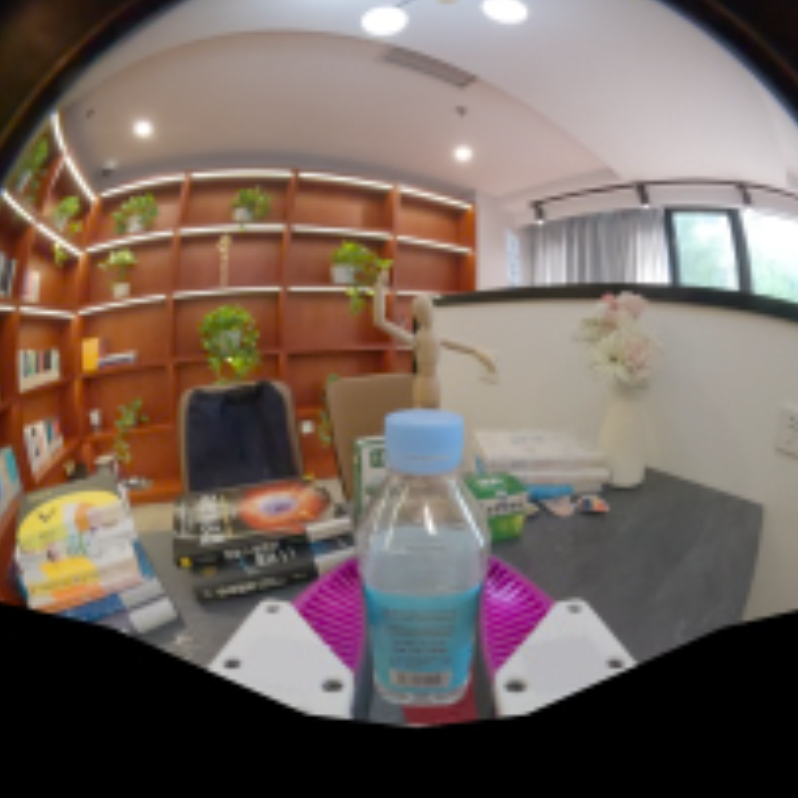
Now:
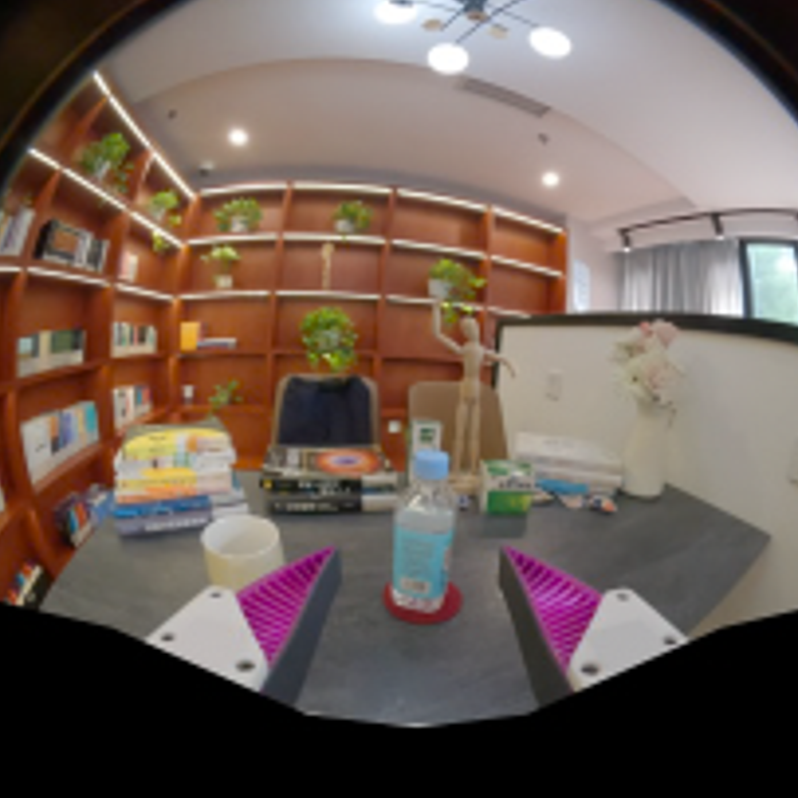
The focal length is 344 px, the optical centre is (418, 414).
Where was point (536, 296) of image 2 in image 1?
[444, 275]
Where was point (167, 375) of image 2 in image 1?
[73, 402]
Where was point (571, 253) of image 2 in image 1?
[481, 229]
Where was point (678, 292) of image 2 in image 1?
[596, 263]
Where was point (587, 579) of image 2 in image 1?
[626, 608]
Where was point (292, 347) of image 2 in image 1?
[193, 354]
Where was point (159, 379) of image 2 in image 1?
[66, 408]
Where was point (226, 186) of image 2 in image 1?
[126, 184]
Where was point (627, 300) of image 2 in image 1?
[540, 273]
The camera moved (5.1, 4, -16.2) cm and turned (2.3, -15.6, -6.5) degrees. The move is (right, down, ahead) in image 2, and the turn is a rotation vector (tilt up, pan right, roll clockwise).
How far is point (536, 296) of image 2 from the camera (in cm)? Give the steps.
Same point in image 1: (444, 275)
Lens distortion: too large to triangulate
Depth ≈ 288.4 cm
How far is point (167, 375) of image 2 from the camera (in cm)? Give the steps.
Same point in image 1: (73, 402)
Lens distortion: too large to triangulate
Depth ≈ 219.5 cm
